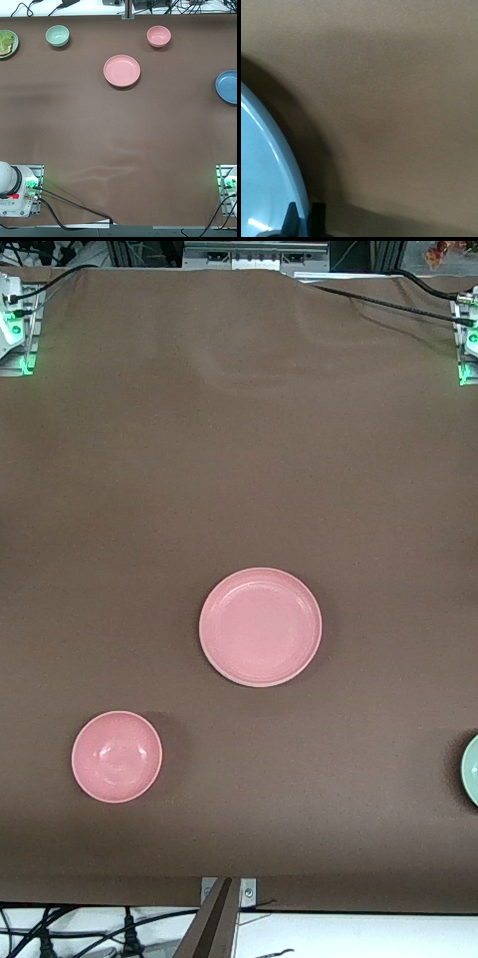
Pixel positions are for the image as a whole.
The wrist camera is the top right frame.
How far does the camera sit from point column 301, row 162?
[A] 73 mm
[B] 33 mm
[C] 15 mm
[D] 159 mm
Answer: D
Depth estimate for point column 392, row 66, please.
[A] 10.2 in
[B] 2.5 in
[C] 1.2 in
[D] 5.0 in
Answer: D
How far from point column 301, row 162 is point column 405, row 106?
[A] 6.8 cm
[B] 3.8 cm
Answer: A
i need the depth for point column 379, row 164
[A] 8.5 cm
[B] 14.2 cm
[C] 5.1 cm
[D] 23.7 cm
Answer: B
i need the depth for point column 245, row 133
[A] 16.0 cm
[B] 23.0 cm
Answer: A
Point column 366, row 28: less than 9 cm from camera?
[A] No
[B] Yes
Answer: A
